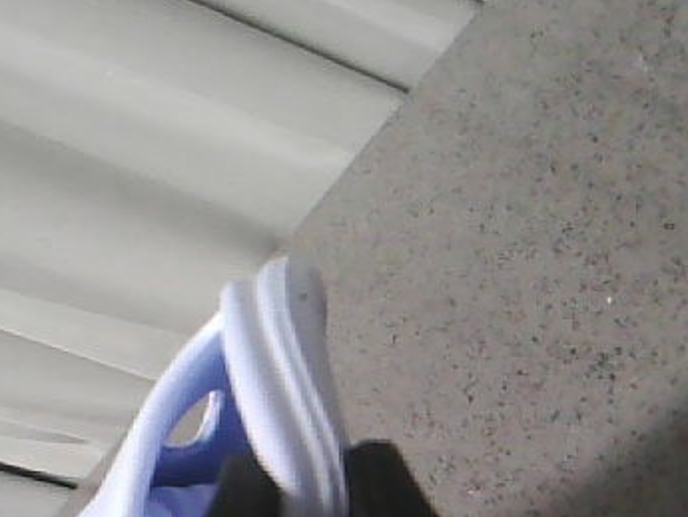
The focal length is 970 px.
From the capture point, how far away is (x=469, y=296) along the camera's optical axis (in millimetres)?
450

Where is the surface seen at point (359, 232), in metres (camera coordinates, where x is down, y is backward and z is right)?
(-0.015, -0.581, 0.009)

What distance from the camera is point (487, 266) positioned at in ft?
1.465

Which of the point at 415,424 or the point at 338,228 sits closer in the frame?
the point at 415,424

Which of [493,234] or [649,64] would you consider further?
[493,234]

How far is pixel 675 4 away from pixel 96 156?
0.404 metres

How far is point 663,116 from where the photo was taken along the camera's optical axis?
0.374m

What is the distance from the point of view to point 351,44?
57.0 centimetres

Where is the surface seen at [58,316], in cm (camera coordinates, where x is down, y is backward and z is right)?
(4.4, -74.5, -21.9)

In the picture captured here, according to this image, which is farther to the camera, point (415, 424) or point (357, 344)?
point (357, 344)

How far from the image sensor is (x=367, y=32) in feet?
1.843

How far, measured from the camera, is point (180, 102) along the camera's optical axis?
0.595 meters

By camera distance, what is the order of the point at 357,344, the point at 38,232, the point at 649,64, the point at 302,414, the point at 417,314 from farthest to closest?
the point at 38,232
the point at 357,344
the point at 417,314
the point at 649,64
the point at 302,414

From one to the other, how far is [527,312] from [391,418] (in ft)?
0.340

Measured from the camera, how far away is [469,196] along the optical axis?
48.0 cm

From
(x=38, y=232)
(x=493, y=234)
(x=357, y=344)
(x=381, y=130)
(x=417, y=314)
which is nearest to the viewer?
(x=493, y=234)

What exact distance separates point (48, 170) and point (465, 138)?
30.5 centimetres

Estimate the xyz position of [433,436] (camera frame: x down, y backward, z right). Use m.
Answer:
(0.079, -0.438, 0.040)

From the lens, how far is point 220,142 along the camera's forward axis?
2.061 ft

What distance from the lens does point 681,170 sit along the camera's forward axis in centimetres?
35.6

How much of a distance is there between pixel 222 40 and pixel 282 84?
1.76 inches

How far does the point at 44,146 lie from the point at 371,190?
231mm

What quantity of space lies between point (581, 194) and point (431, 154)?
14.1 centimetres
